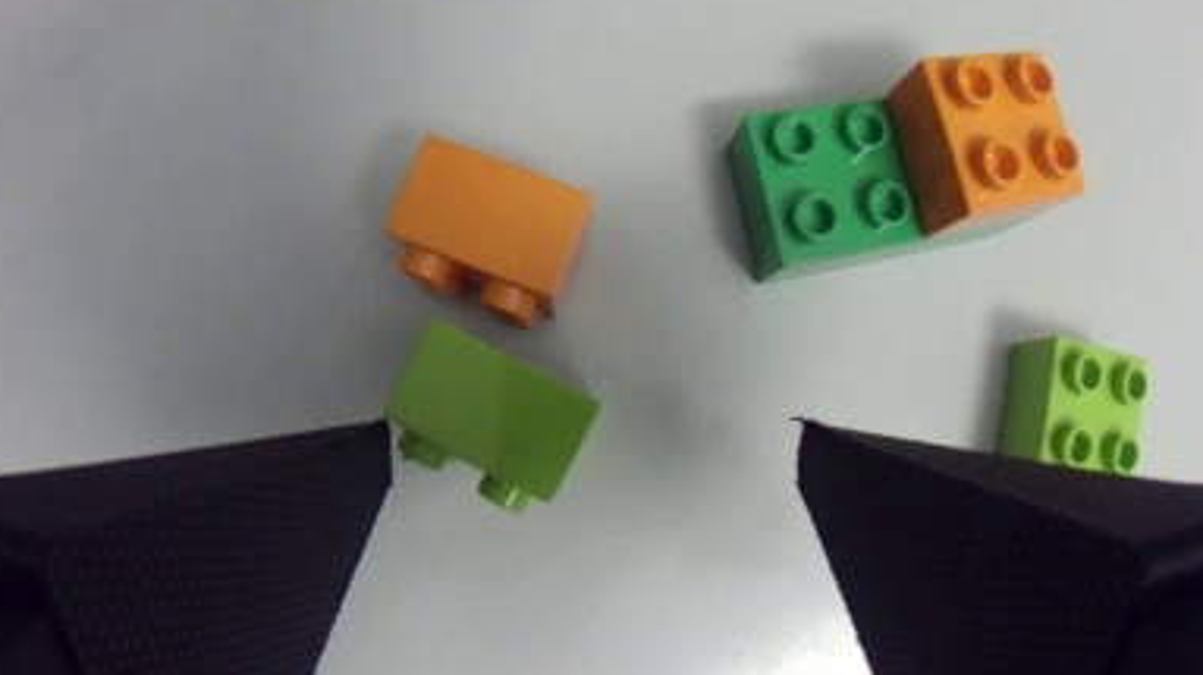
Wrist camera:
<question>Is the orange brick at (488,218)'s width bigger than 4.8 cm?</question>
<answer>Nope.</answer>
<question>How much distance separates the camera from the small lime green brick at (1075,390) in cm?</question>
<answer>~12.9 cm.</answer>
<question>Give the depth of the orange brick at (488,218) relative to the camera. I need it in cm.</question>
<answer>~11.9 cm.</answer>
